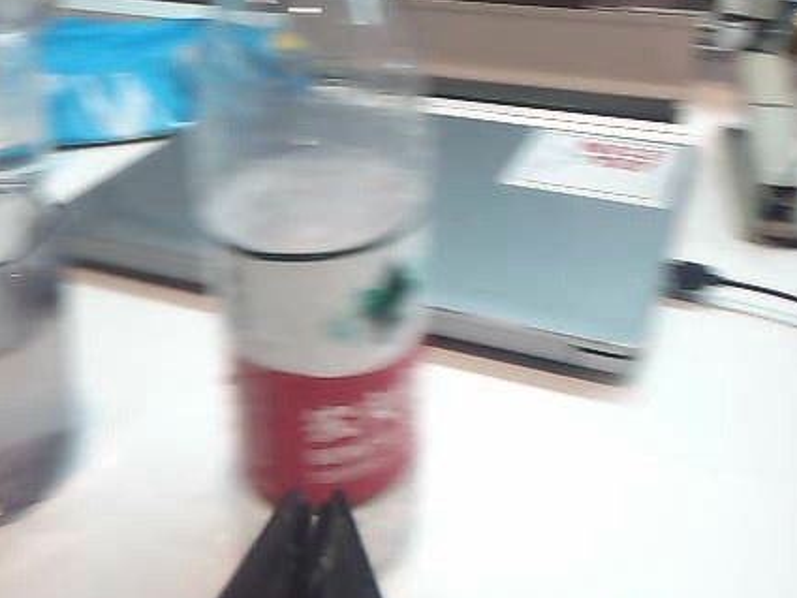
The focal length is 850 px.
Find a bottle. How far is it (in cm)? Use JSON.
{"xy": [314, 145], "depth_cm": 20.9}
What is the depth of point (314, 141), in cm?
20.8
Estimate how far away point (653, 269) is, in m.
0.404
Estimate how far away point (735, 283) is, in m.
0.411
